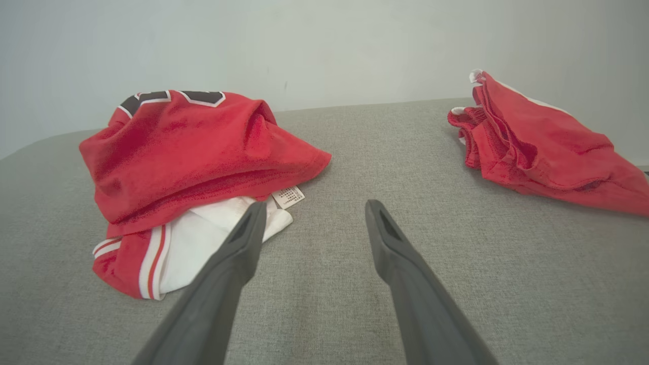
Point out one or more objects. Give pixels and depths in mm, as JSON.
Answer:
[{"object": "garment", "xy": [193, 151], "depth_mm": 200}]

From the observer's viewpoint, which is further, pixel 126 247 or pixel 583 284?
pixel 126 247

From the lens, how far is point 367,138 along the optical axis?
31.9cm

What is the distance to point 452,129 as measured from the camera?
0.322 meters

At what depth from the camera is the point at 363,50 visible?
50.8cm

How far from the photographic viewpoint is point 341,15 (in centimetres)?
47.1

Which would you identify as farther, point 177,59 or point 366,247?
point 177,59

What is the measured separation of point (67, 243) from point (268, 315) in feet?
0.761

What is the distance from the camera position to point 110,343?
173 mm

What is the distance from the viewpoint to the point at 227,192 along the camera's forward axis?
0.212 m

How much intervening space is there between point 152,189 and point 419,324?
21.0cm

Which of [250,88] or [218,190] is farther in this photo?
[250,88]

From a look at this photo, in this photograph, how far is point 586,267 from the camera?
0.567ft

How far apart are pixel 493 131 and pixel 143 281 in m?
0.334

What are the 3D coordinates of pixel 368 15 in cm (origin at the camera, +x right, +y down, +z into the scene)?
(8.4, -35.6, 46.8)

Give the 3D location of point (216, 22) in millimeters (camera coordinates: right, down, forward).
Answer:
(-219, -361, 489)

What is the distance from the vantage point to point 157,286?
188mm

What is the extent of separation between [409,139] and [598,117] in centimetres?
59.0
